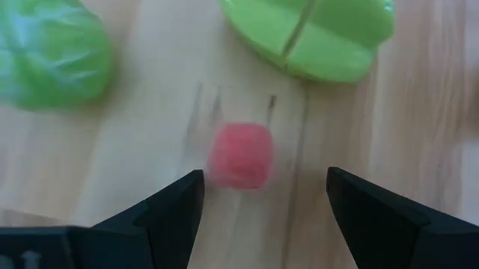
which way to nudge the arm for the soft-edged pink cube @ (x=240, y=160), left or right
Left
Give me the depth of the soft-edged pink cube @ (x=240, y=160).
About 11cm
